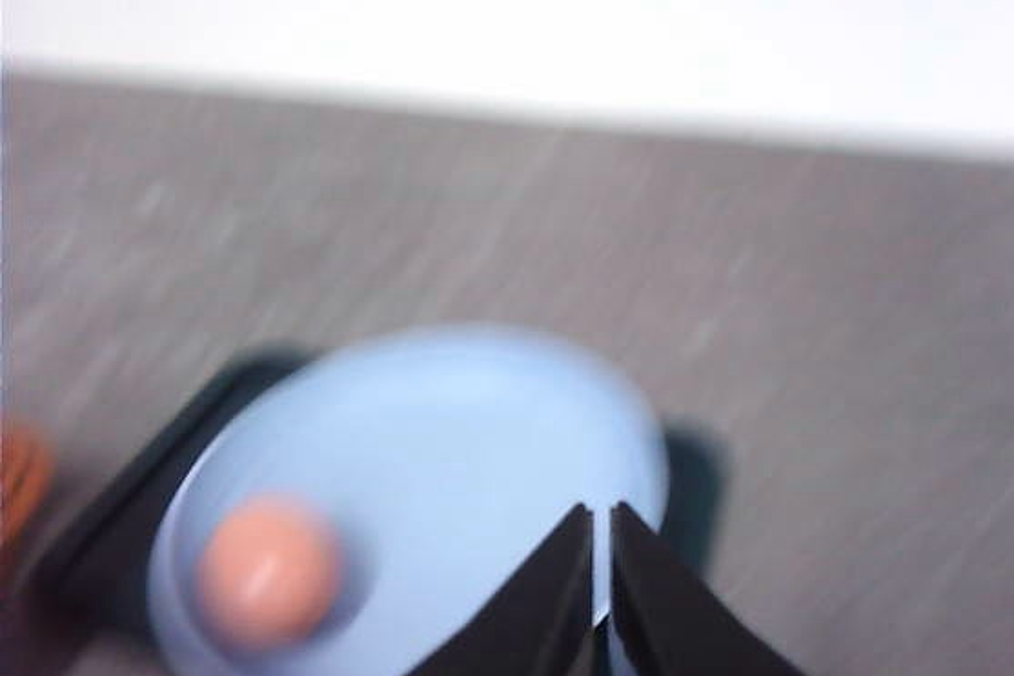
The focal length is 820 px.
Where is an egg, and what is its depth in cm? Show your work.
Pixel: (268, 563)
Edge pixels: (269, 496), (269, 647)
Size in the image = 647 - 496 = 151 px
Real size: about 5.4 cm
Distance from the camera = focal length * real size / size in the image = 820 * 5.4 / 151 = 29.3 cm
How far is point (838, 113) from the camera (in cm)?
67.1
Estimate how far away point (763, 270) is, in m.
0.522
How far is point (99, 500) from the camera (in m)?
0.363
